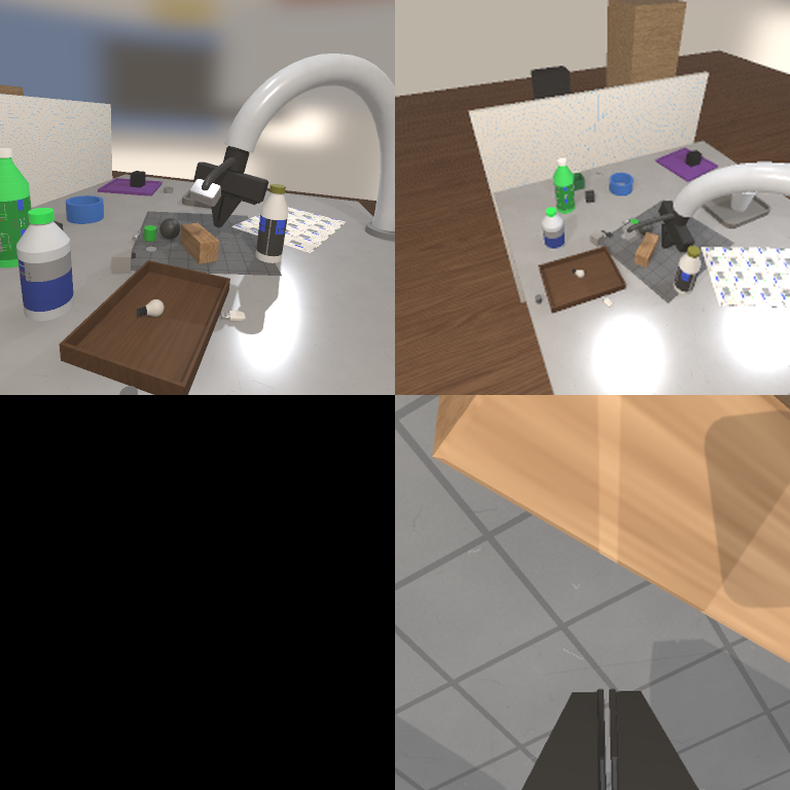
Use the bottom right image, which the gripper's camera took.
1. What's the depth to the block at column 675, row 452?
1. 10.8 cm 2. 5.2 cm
1
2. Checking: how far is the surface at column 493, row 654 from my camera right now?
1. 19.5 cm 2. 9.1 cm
1
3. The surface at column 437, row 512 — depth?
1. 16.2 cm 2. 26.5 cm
1
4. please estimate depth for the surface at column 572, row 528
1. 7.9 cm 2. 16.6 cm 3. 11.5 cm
3
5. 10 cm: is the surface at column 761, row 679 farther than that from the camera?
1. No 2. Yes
2
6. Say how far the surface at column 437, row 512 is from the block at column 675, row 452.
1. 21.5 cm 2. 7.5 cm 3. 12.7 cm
2
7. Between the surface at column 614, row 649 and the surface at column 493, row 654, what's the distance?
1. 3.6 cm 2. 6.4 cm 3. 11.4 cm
1
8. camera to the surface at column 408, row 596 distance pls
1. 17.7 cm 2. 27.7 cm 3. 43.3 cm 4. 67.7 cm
1
